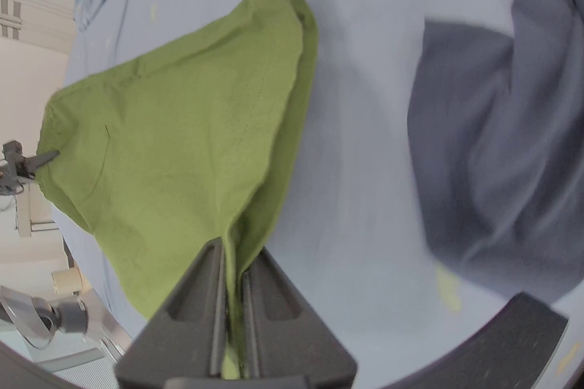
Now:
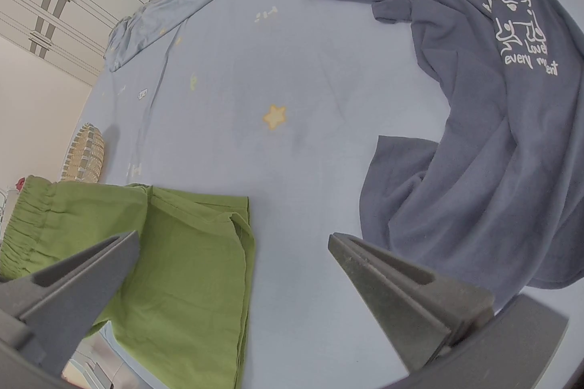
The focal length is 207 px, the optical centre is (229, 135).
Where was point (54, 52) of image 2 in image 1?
[27, 30]
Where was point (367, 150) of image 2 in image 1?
[405, 44]
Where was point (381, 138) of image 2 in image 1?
[429, 24]
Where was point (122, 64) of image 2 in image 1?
[90, 20]
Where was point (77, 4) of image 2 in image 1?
out of view
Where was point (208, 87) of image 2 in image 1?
[170, 9]
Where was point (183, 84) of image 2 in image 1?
[144, 16]
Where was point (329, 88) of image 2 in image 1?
out of view
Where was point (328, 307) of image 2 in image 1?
[357, 297]
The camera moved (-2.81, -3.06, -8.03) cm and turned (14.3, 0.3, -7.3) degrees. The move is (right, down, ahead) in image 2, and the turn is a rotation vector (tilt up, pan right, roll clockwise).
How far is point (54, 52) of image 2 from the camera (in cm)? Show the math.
Same point in image 1: (27, 30)
Lens distortion: too large to triangulate
Depth by eye ≈ 161.1 cm
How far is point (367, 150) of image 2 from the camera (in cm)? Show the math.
Same point in image 1: (405, 44)
Lens distortion: too large to triangulate
Depth by eye ≈ 18.5 cm
